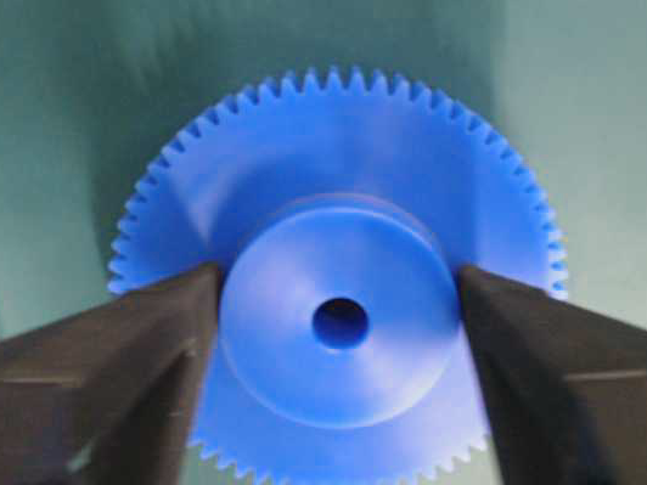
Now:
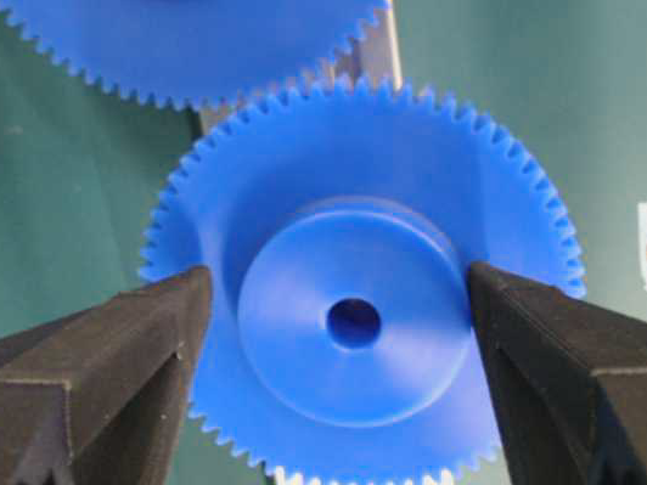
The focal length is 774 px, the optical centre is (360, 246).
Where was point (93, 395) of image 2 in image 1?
on the gripper
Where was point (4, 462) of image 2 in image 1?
on the gripper
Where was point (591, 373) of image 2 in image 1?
on the gripper
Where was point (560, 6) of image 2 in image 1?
out of view
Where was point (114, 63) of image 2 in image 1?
out of view
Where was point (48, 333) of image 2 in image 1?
on the gripper
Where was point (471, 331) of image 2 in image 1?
moved
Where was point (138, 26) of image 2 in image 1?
out of view
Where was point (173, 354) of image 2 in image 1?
on the gripper
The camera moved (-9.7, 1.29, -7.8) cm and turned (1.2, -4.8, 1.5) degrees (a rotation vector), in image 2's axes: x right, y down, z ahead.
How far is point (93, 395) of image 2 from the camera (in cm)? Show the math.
In image 1: it moves with the camera, so can't triangulate
Depth by eye ≈ 10.6 cm
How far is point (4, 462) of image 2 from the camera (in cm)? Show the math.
In image 1: it moves with the camera, so can't triangulate
Depth by eye ≈ 8.6 cm
